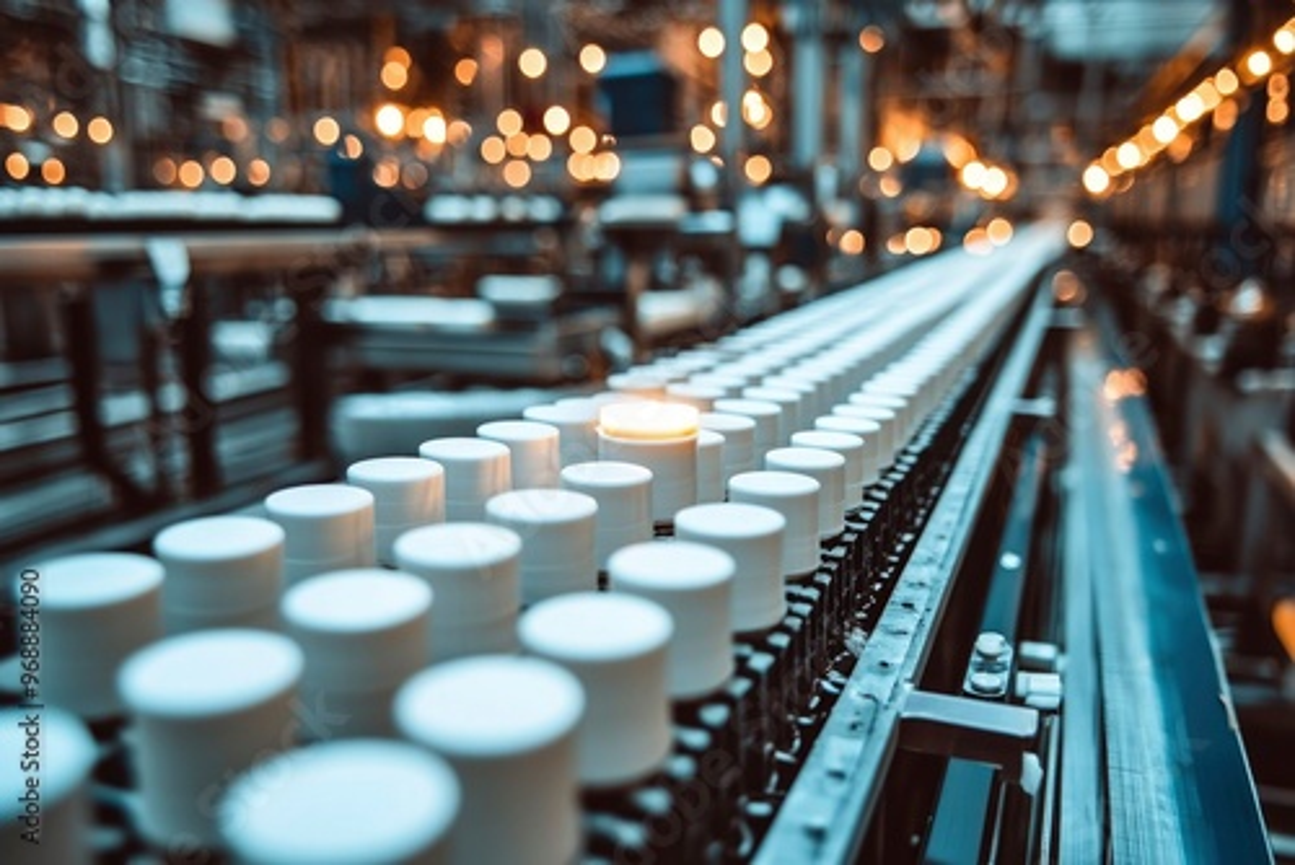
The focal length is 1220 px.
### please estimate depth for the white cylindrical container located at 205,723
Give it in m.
~0.333 meters

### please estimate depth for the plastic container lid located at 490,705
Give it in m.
~0.336 meters

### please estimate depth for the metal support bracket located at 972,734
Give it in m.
~0.484 meters

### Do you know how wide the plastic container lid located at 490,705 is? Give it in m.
~0.051 meters

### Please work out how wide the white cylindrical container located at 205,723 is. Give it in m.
~0.050 meters

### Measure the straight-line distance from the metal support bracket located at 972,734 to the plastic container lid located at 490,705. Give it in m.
~0.231 meters

